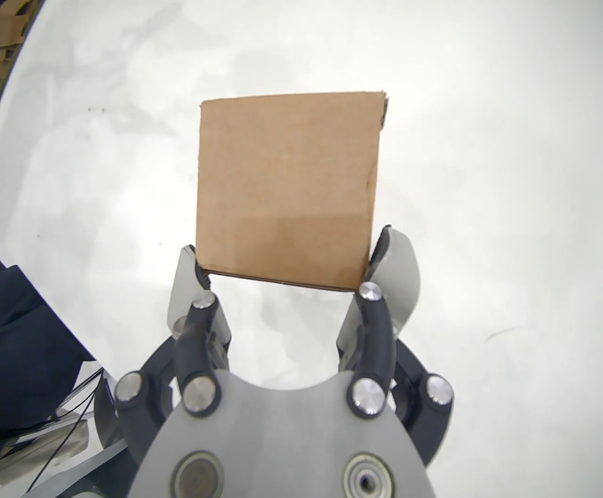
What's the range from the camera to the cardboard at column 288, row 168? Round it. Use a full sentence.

From where the picture was taken, the cardboard at column 288, row 168 is about 9 cm away.

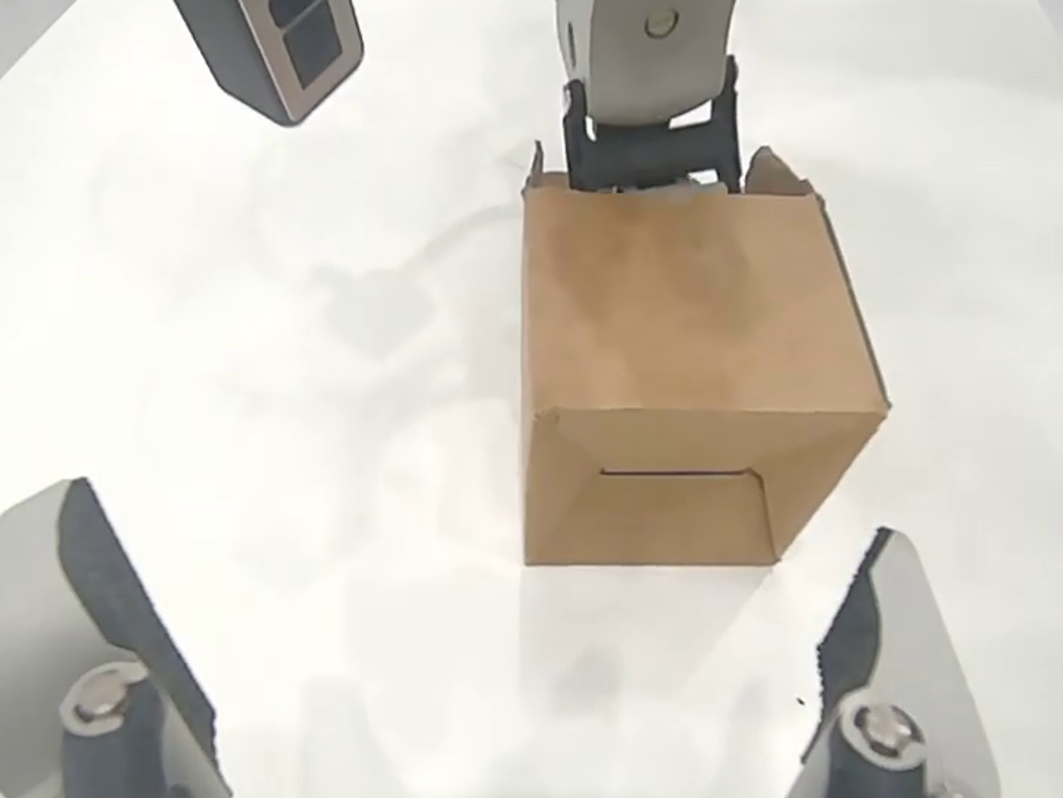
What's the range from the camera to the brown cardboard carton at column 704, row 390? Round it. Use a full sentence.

From where the picture was taken, the brown cardboard carton at column 704, row 390 is about 16 cm away.

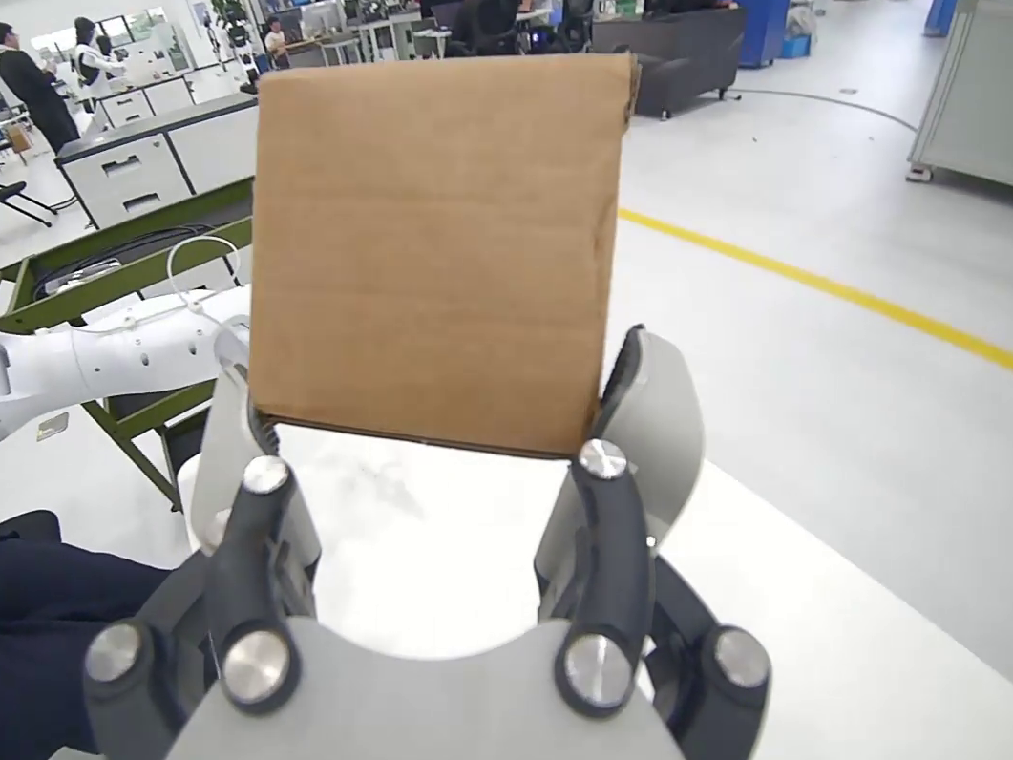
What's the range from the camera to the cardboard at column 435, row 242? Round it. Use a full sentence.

From where the picture was taken, the cardboard at column 435, row 242 is about 9 cm away.

